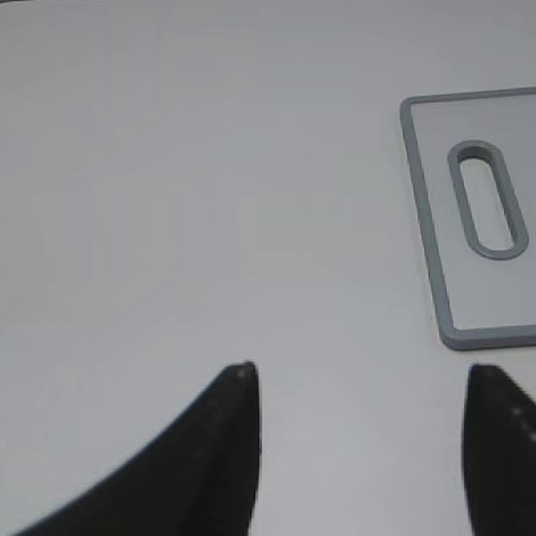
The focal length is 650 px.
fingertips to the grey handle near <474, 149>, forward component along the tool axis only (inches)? Approx. 14.7 in.
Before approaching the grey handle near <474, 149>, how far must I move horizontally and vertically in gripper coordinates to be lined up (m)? Right: 0.088 m; down: 0.034 m.
